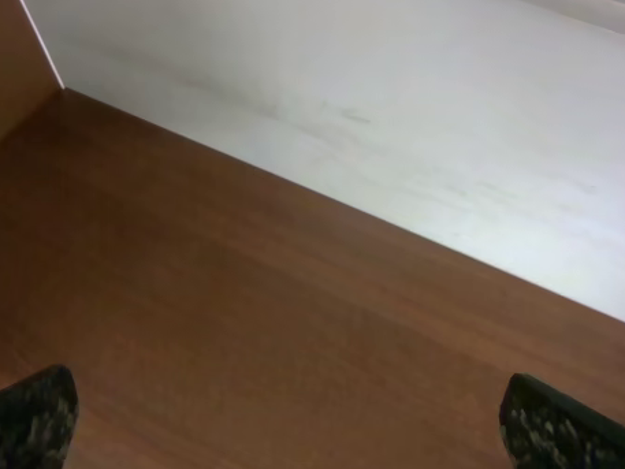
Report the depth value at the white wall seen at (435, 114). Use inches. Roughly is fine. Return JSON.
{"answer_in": 20}

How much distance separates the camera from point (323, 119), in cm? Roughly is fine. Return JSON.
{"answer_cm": 59}

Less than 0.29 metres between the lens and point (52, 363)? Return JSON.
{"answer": false}

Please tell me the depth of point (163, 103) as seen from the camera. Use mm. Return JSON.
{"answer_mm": 699}

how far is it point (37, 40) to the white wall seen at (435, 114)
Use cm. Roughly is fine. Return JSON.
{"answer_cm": 64}

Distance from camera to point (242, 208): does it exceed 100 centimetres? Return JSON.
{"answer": false}

